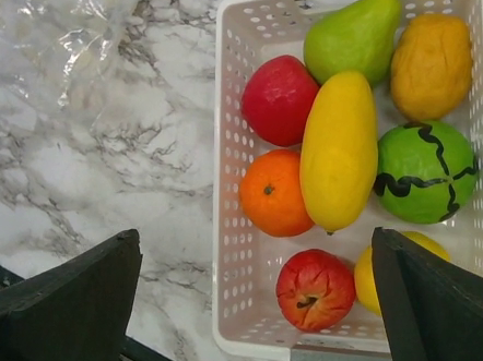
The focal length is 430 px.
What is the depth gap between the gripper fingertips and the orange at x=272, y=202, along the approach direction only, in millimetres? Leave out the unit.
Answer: 129
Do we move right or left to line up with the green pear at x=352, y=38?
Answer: right
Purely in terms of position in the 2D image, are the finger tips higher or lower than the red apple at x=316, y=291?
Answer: Higher.
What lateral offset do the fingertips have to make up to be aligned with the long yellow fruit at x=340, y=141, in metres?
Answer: 0.052 right
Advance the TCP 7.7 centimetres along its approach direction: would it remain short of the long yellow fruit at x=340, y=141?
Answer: Yes.
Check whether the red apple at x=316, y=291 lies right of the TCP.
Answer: Yes.
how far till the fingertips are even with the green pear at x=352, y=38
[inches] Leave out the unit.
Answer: 8.7
